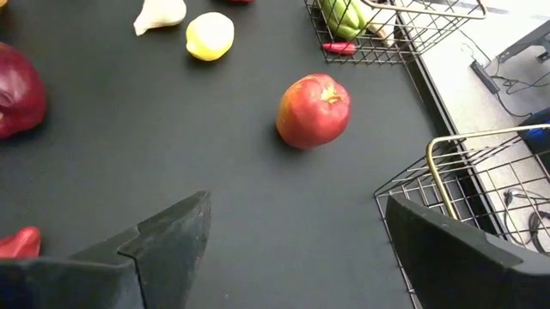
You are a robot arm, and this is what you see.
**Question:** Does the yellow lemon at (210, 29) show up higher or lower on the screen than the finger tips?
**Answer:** In the shot, the yellow lemon at (210, 29) appears higher than the finger tips.

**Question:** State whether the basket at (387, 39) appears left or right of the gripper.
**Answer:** It's right for the basket at (387, 39).

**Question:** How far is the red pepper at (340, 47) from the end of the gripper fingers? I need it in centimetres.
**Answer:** 37.9 cm away.

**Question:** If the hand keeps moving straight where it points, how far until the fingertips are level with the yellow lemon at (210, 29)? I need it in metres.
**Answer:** Looks like 0.256 m.

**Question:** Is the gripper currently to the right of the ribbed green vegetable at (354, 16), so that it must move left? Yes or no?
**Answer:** No

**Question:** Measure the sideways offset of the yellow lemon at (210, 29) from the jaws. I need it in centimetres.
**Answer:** That's 8.7 cm left.

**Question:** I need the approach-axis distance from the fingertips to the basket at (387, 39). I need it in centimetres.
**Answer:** Close to 40.8 cm.

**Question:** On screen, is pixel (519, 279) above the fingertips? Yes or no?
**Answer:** No.

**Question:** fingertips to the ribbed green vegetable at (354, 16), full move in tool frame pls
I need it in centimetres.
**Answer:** Shift 10.2 cm right, 10.3 cm up and 35.8 cm forward.

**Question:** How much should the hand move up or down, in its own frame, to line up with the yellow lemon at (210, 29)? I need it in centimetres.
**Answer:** The up/down offset of the yellow lemon at (210, 29) from the tool axis, in the tool frame, is 7.9 cm up.

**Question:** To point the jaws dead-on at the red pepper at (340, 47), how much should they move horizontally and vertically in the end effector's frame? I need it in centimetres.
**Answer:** The alignment correction needed for the red pepper at (340, 47) in the gripper's frame is 8.6 cm right and 6.1 cm up.

